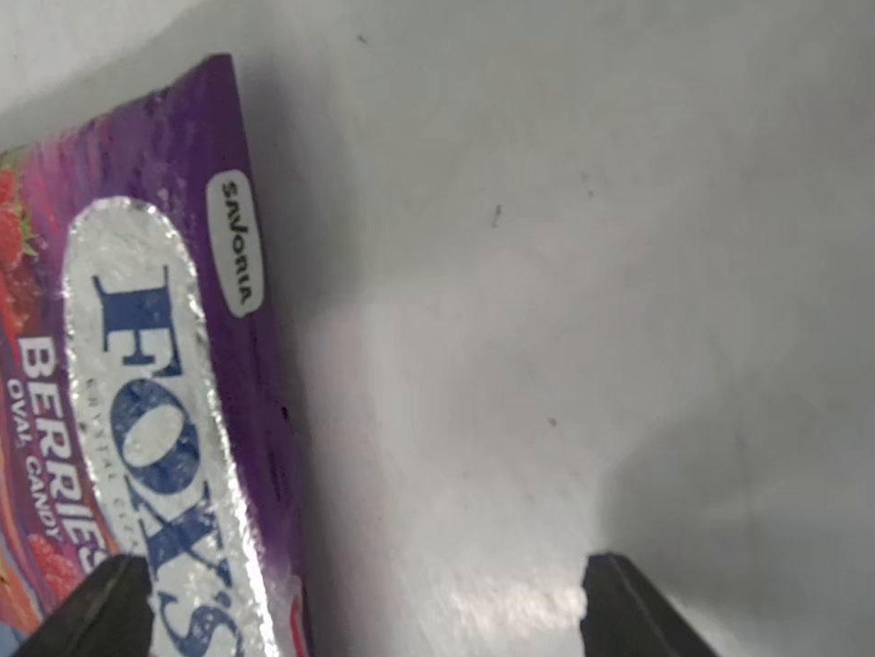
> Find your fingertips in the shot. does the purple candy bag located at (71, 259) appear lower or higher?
higher
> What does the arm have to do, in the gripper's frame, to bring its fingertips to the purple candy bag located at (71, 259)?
left 5.8 centimeters, then up 3.1 centimeters, then forward 4.2 centimeters
